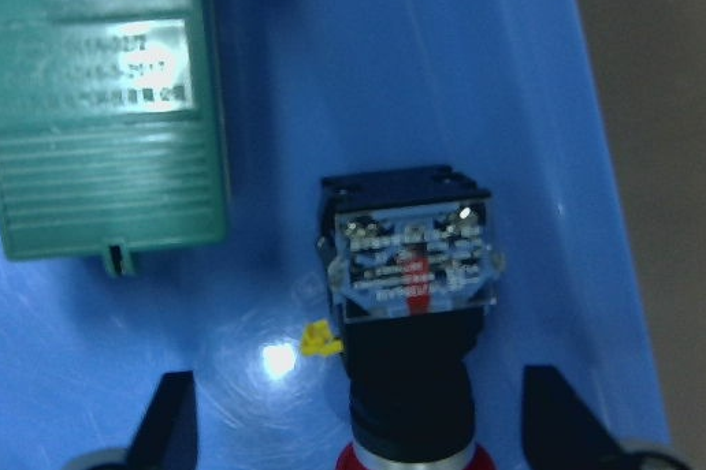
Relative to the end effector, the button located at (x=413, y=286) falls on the right.
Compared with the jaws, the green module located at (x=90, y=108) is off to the left.
